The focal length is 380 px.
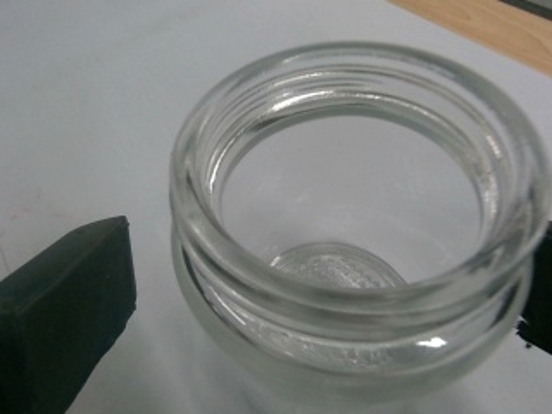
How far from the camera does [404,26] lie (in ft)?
0.87

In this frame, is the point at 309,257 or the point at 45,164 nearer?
the point at 309,257

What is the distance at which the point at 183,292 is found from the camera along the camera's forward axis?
155 millimetres

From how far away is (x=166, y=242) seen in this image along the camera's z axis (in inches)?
6.85

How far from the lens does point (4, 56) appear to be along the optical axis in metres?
0.27

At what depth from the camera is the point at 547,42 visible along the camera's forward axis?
26.8 centimetres

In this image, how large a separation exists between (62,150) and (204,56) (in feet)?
0.37

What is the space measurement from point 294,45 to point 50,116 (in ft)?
0.54

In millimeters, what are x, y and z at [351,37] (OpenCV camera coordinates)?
(53, -121, 264)

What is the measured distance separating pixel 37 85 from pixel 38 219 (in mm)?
116

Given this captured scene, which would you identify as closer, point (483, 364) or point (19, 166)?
point (483, 364)

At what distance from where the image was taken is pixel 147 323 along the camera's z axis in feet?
0.50

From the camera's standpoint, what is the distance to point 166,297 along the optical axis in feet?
0.52

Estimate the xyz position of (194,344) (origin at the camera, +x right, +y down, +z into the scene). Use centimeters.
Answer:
(-3.2, 5.3, 14.6)

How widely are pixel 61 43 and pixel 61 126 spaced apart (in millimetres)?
93

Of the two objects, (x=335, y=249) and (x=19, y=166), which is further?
(x=19, y=166)

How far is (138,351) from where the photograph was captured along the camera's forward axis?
0.15 m
